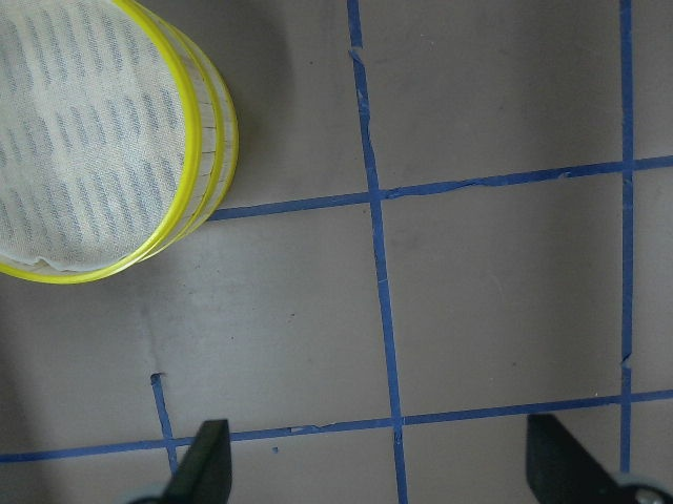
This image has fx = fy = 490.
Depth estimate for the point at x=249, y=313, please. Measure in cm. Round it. About 49 centimetres.
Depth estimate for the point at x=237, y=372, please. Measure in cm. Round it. About 50 centimetres.
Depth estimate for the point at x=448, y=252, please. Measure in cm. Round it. About 47 centimetres.
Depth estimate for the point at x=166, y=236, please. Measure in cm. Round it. About 36 centimetres.
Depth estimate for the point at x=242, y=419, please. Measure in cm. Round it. About 52 centimetres.
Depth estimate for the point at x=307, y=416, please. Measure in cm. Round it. About 51 centimetres.
